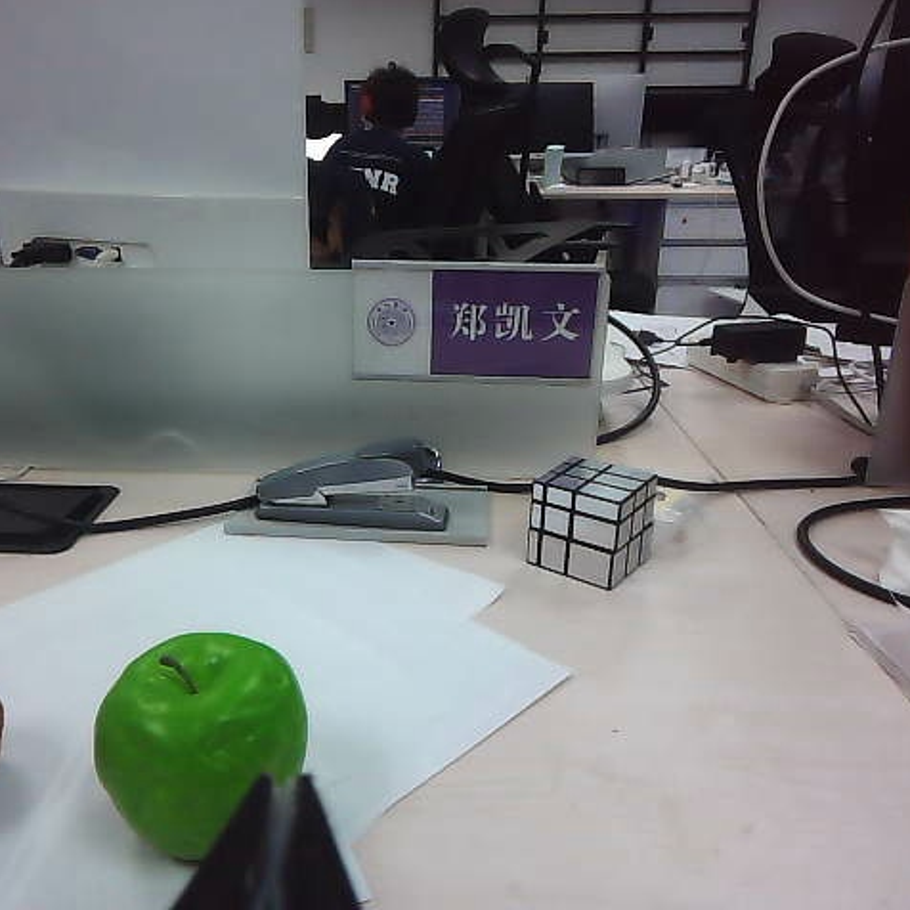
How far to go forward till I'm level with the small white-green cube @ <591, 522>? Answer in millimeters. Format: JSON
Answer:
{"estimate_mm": 358}
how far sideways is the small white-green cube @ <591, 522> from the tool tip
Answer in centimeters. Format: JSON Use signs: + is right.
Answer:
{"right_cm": 13.8}
